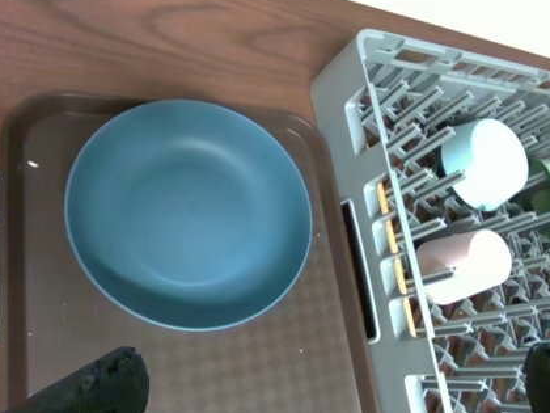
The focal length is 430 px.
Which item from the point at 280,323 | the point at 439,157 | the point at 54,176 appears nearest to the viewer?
the point at 54,176

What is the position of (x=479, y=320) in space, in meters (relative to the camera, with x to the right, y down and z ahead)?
(0.247, 0.138, 0.480)

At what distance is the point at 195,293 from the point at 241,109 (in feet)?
0.680

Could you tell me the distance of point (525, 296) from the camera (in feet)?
1.734

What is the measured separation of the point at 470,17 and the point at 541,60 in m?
0.236

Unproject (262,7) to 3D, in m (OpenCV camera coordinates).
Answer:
(-0.014, -0.248, 0.542)

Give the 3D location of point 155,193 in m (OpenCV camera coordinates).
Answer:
(-0.107, -0.012, 0.404)

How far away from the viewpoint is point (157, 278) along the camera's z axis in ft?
1.248

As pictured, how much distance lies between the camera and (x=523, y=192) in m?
0.561

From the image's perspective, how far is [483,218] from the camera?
0.534 m

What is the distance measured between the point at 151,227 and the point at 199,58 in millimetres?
202

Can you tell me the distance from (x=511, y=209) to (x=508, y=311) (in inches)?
5.92

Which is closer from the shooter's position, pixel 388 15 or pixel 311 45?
pixel 311 45

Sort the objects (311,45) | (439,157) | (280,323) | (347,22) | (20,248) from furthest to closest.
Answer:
1. (347,22)
2. (311,45)
3. (439,157)
4. (280,323)
5. (20,248)

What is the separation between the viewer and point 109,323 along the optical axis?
36.0 cm

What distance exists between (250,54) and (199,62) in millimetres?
65

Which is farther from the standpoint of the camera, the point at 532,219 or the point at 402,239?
the point at 532,219

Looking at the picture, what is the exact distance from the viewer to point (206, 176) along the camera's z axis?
1.405 feet

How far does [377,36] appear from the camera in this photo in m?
0.455

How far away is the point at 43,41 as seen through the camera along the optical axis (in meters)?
0.421

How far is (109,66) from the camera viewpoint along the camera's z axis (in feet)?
1.435

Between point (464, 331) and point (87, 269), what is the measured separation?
37.6cm

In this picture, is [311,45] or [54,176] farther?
[311,45]
